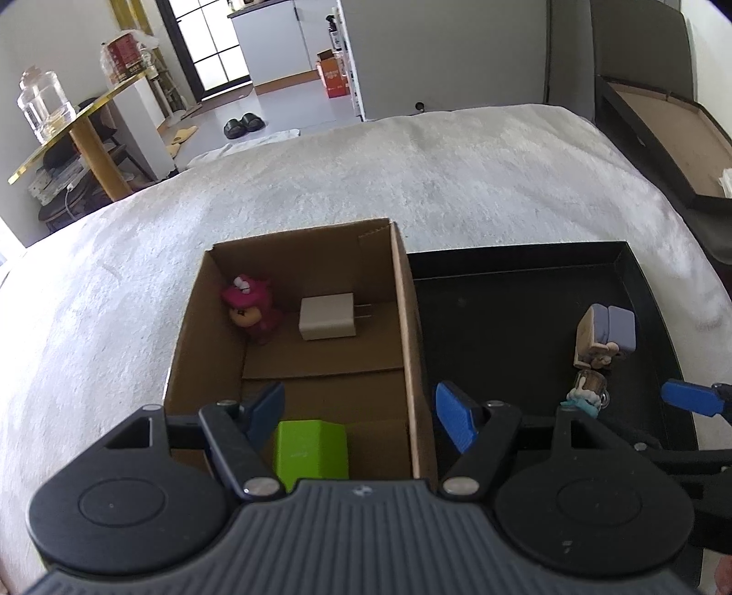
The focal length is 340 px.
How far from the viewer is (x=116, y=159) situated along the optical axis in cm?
116.3

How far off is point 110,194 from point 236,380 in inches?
39.00

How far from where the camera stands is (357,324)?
11.64 inches

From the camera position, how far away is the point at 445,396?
129 millimetres

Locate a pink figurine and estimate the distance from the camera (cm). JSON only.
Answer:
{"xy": [252, 311], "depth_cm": 26.4}

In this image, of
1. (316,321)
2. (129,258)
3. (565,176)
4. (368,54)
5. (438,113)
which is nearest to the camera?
(316,321)

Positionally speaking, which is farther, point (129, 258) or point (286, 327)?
point (129, 258)

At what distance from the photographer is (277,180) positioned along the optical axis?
511mm

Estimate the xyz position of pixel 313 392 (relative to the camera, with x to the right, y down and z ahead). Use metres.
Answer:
(-0.038, 0.070, 0.269)

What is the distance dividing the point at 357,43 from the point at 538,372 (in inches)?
56.66

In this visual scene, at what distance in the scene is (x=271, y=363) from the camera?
11.35 inches

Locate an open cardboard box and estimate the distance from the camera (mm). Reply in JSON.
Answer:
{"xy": [407, 321], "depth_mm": 192}

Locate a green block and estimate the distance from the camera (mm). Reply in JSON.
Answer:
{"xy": [311, 451], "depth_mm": 192}

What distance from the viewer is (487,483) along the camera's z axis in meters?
0.060

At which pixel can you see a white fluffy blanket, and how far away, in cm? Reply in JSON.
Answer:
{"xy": [412, 174], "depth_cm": 45.0}

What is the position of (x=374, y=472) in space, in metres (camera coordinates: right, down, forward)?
(0.010, 0.120, 0.225)

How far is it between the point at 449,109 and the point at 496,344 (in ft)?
4.925

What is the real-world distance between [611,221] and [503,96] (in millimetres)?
1376

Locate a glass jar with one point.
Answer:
(41, 110)

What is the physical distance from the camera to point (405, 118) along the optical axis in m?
0.551

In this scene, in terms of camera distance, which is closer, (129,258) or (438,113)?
(129,258)

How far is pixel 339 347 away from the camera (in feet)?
0.939

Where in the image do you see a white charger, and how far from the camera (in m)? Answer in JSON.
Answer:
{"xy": [327, 316], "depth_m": 0.283}
